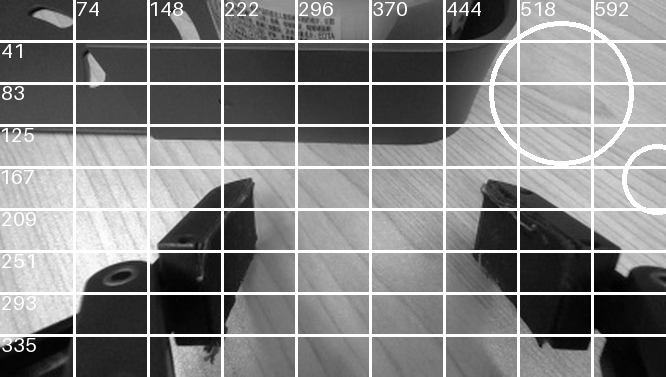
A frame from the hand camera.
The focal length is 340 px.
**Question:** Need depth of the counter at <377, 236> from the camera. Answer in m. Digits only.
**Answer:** 0.106

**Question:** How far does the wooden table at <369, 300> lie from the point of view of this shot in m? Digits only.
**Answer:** 0.096

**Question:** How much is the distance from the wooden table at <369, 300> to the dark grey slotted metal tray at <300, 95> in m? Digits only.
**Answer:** 0.063

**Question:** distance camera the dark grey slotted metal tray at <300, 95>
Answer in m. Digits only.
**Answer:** 0.100

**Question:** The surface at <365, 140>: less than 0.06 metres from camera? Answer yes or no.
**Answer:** No

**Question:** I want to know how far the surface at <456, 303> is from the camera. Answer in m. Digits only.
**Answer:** 0.096

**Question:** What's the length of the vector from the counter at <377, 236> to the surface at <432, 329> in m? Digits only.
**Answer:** 0.030

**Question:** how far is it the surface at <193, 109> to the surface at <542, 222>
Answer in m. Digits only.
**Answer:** 0.101

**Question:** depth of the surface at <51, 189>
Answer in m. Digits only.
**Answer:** 0.114

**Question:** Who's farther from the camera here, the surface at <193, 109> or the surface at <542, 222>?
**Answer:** surface at <193, 109>

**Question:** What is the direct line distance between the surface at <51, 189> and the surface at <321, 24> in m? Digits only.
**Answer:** 0.105

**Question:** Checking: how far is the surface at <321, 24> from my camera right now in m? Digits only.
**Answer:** 0.085

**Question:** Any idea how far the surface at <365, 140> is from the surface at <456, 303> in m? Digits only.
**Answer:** 0.060

